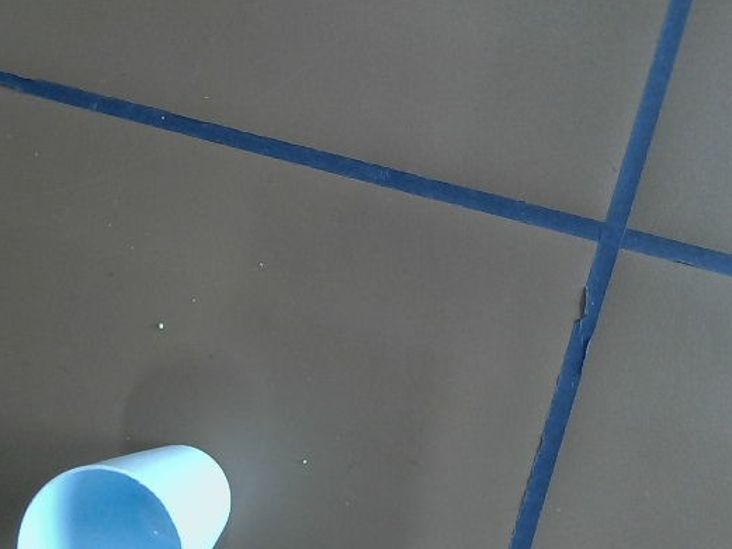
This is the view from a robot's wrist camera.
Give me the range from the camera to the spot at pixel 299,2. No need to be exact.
about 0.35 m
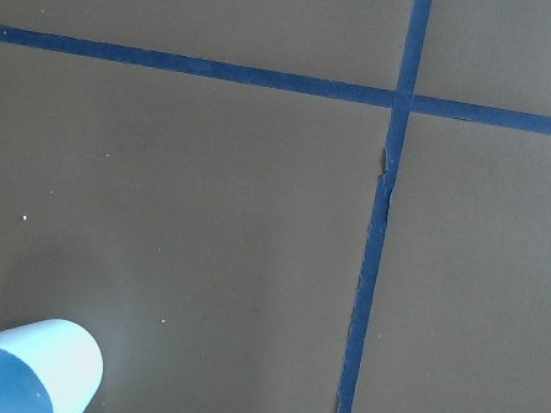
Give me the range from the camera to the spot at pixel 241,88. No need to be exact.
about 0.34 m
